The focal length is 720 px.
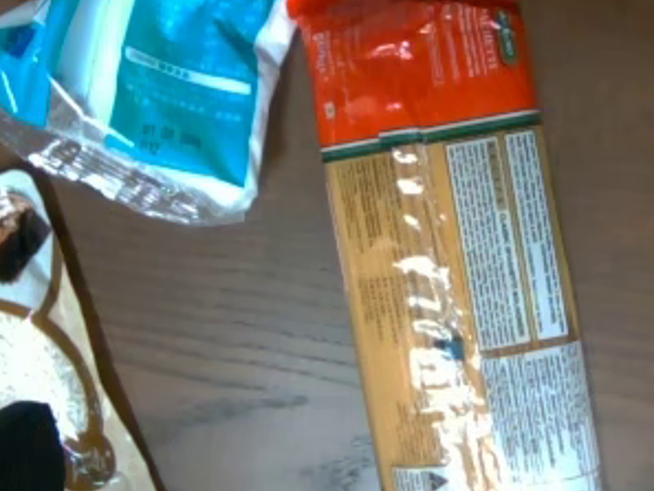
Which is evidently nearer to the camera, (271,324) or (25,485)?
(25,485)

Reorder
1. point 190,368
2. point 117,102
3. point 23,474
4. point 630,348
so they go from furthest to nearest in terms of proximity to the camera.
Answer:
point 190,368 → point 630,348 → point 117,102 → point 23,474

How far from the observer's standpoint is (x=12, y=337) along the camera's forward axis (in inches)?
11.52

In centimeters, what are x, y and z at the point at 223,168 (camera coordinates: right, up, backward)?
(-3.5, 2.7, -24.7)

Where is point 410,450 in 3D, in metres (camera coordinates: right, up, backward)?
(0.031, -0.074, -0.264)

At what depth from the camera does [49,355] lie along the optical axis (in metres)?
0.297

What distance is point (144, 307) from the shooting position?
300mm

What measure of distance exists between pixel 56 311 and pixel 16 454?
216mm

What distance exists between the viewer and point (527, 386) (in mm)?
252

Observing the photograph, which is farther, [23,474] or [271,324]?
[271,324]

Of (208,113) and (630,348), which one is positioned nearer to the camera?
(208,113)

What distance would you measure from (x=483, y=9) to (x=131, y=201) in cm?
13.8

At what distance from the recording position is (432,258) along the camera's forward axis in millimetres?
251

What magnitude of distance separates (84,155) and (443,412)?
15.1 cm

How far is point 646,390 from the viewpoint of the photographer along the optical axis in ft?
0.920

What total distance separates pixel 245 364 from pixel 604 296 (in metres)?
0.147

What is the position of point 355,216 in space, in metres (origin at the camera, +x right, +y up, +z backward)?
(0.011, 0.011, -0.259)

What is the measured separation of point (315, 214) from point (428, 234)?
55 mm

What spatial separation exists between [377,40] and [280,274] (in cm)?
10.2

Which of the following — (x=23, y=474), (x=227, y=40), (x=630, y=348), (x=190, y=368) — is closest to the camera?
(x=23, y=474)

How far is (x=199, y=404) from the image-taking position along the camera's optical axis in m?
0.302

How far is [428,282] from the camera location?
253mm

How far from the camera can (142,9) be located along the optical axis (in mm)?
237
